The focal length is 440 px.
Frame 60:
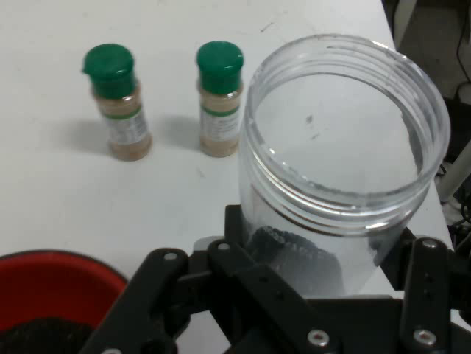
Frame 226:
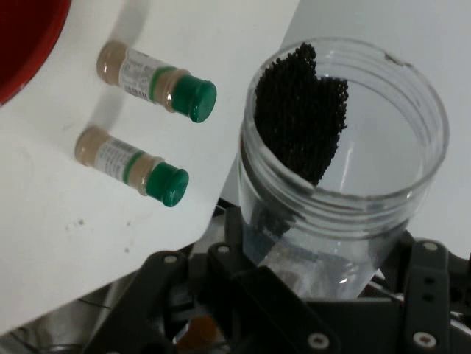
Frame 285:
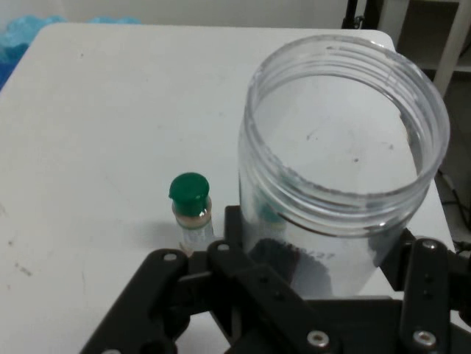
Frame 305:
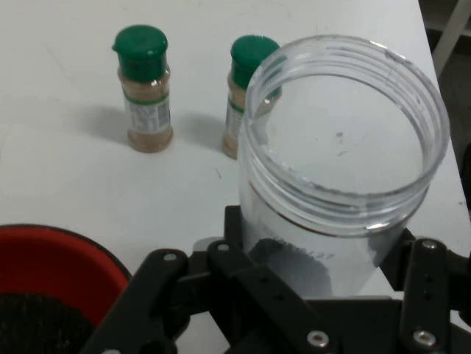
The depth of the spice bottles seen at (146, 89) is 12.7 inches.
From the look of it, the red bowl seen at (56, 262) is 10.4 inches from the camera.
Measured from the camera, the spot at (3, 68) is 16.6 inches away.
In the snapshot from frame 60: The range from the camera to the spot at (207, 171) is 15.4 inches.
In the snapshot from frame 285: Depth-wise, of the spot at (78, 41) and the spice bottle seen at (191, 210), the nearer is the spice bottle seen at (191, 210).
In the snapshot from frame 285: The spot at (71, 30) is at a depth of 29.7 inches.
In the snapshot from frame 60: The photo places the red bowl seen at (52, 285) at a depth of 11.4 inches.
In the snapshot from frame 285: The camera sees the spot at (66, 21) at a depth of 36.6 inches.
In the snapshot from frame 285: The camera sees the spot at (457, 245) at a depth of 43.1 inches.
